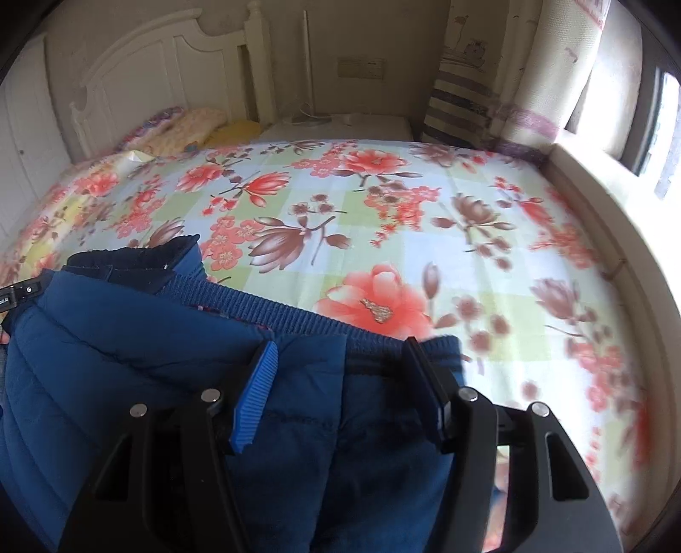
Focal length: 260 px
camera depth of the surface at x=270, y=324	12.8 centimeters
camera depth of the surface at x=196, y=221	24.5 centimeters
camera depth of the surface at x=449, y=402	7.2 centimeters
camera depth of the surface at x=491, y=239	21.5 centimeters
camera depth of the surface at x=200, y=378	10.0 centimeters
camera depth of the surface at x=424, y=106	83.8 centimeters
